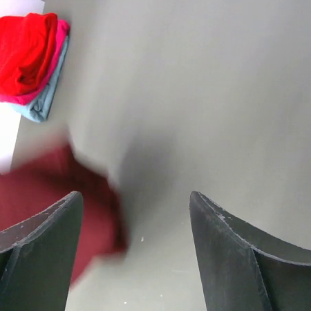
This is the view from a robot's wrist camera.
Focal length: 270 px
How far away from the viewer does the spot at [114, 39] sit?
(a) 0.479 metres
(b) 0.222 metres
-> (a)
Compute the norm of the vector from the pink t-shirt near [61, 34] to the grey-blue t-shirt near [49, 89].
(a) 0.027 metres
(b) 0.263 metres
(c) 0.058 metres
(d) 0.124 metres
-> (d)
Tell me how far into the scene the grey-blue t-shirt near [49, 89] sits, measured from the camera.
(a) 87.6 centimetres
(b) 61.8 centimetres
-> (b)
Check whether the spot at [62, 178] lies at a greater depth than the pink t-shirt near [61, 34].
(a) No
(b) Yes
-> (a)
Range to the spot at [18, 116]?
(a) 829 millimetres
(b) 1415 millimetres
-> (a)
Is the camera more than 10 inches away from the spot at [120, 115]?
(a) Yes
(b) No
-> (a)
